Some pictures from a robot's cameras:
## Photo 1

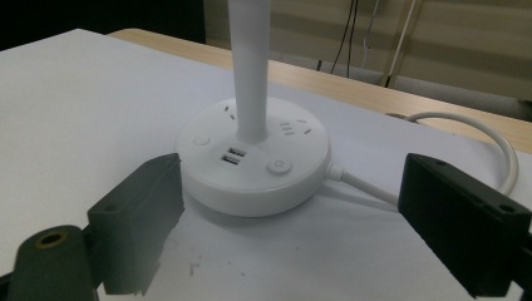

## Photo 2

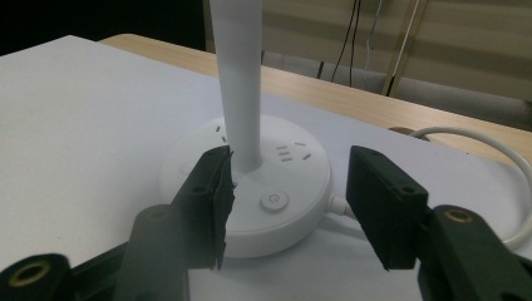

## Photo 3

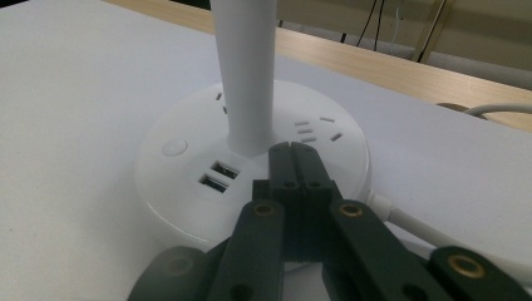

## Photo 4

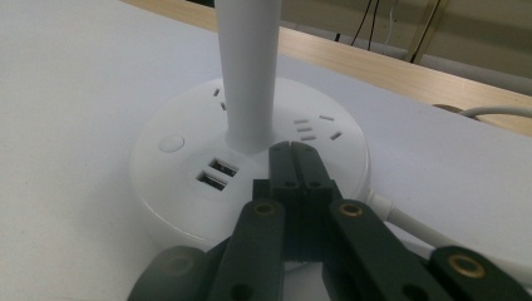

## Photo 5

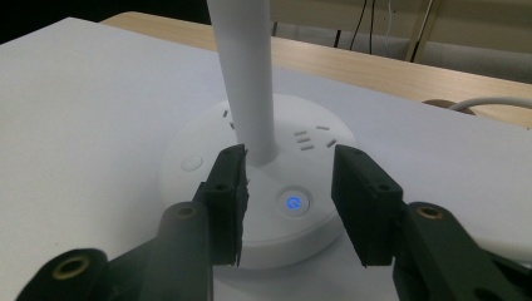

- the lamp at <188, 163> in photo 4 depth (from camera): 119 millimetres
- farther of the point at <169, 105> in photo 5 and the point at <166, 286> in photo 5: the point at <169, 105> in photo 5
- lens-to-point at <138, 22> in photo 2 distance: 933 millimetres
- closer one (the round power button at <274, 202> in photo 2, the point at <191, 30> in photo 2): the round power button at <274, 202> in photo 2
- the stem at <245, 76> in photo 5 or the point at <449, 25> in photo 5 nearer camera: the stem at <245, 76> in photo 5
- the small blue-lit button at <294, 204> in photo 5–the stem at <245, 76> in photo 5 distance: 62 millimetres
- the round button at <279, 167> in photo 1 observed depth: 175 millimetres
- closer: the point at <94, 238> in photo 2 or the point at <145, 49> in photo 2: the point at <94, 238> in photo 2
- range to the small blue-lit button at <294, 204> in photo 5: 128 millimetres
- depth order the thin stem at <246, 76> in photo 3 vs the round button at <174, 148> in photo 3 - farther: the round button
